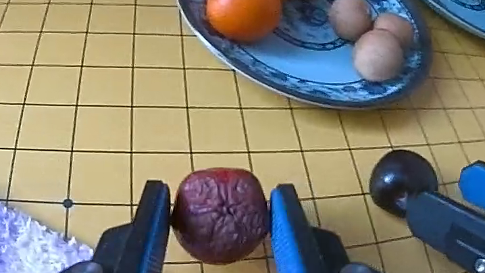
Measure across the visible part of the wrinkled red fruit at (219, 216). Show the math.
True size ≈ 2.9 cm
Opposite edges: (219, 167), (219, 265)
Size in pixels = 265 - 167 = 98 px
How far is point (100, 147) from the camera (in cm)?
15.8
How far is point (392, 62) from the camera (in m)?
0.19
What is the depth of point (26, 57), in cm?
18.0
